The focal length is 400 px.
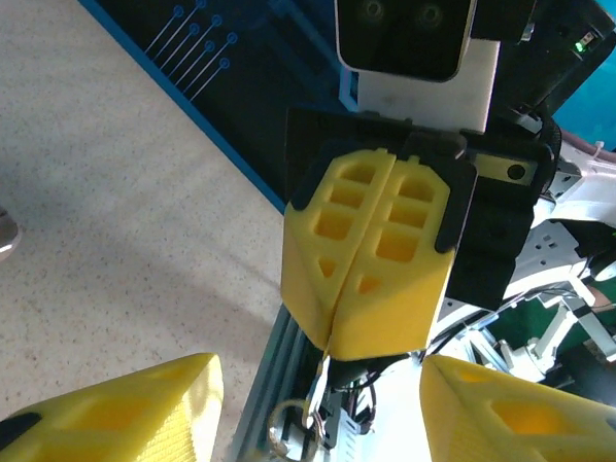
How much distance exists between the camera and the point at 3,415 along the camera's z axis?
0.247 metres

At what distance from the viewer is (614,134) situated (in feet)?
2.108

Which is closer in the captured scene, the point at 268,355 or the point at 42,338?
the point at 42,338

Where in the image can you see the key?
(321, 372)

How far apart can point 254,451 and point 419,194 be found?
0.339 meters

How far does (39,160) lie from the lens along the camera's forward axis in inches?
15.09

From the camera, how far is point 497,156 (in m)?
0.146

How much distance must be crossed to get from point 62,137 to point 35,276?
180 millimetres

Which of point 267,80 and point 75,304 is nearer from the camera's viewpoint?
point 75,304

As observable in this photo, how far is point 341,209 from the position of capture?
11.6 cm

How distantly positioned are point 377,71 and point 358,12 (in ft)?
0.066

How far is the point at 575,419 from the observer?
2.46 inches

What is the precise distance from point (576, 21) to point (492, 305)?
132 millimetres

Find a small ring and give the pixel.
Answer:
(282, 439)

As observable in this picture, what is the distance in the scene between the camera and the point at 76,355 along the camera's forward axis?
301 mm

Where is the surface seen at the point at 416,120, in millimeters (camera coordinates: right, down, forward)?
(42, -42, 153)

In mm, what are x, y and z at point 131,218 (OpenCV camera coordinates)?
(-189, -13, 430)

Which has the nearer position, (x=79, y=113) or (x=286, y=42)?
(x=79, y=113)

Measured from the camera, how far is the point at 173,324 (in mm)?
388
